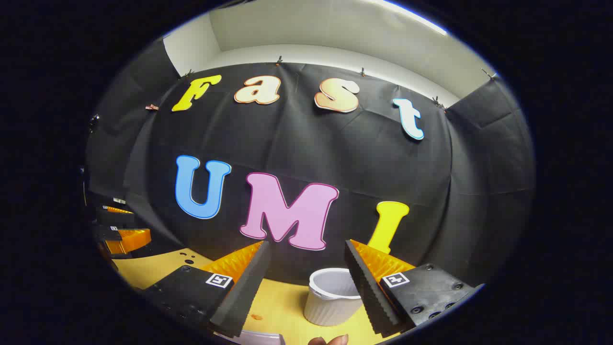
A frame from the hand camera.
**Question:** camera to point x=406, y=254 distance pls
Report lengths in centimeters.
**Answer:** 52.7 cm

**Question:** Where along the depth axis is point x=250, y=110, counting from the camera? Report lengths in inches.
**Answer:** 23.6 in

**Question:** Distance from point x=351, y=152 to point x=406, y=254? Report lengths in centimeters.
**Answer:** 60.7 cm

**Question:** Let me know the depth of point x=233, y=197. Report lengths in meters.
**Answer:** 0.579 m

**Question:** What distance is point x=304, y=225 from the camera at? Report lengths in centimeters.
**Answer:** 55.9 cm

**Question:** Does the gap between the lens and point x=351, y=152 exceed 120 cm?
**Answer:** no

